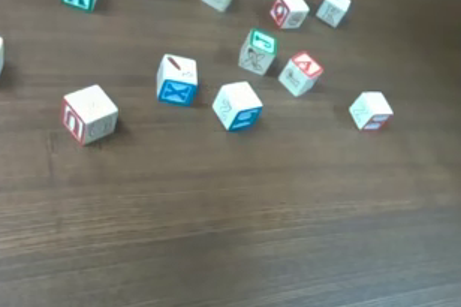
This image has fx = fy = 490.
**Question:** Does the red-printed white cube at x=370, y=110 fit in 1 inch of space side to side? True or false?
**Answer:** false

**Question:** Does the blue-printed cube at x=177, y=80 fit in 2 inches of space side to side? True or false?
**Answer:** true

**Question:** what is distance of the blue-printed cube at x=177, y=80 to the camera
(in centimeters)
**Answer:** approximately 42.2 centimeters

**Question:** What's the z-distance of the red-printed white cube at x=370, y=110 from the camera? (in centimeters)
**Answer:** approximately 51.6 centimeters

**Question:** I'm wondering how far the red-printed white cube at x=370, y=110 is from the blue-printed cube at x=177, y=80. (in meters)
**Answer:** approximately 0.211 meters

